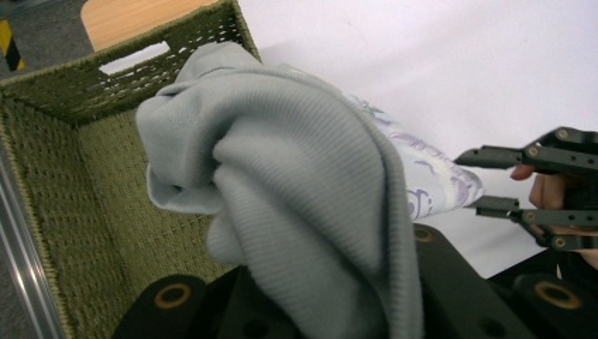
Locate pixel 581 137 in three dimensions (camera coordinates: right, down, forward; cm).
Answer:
(19.5, -2.2, 21.0)

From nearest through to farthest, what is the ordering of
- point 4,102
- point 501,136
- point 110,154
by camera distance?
point 4,102, point 110,154, point 501,136

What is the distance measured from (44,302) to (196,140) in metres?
1.328

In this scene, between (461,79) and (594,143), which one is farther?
(461,79)

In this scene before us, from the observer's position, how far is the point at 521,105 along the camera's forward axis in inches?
17.10

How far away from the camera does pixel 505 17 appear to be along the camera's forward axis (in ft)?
1.471

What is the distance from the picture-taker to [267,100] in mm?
70

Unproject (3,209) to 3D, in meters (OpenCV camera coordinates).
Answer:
(-1.011, 0.136, 1.040)

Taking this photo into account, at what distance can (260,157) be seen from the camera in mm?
68

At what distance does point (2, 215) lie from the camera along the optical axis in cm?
103.8

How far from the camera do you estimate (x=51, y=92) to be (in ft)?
1.088

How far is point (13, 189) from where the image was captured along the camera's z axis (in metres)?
1.046

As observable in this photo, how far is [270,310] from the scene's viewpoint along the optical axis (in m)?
0.062

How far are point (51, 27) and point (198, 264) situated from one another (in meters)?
1.230

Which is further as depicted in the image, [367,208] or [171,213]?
[171,213]

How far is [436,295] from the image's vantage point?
61 millimetres

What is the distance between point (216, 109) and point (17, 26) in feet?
4.969

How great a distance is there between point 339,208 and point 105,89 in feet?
1.298

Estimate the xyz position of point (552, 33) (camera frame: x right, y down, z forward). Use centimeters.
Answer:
(37.3, -20.1, 44.8)

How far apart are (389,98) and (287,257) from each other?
15.93 inches

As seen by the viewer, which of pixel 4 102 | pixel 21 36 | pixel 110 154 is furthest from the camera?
pixel 21 36

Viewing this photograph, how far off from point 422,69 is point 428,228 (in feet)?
1.336

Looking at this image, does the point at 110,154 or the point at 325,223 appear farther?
the point at 110,154
